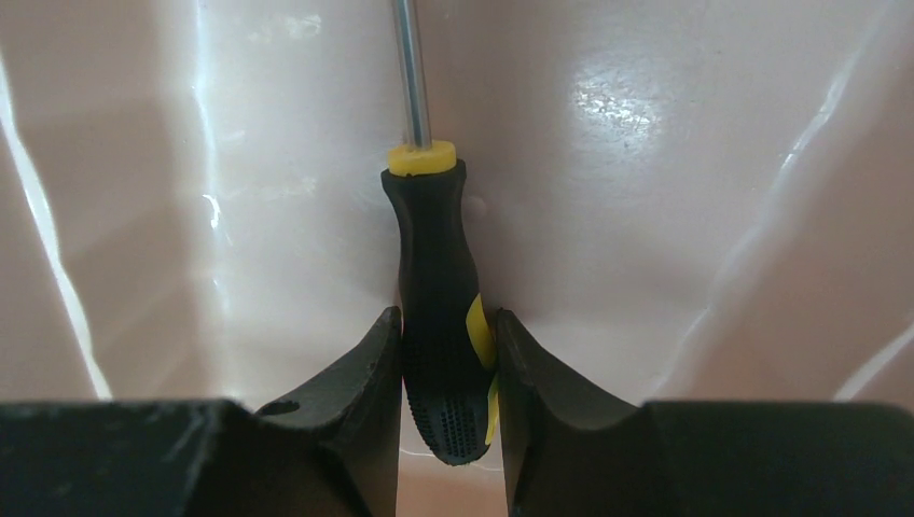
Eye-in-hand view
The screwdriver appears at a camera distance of 12.7 cm.
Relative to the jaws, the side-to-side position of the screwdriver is 0.1 cm to the left.
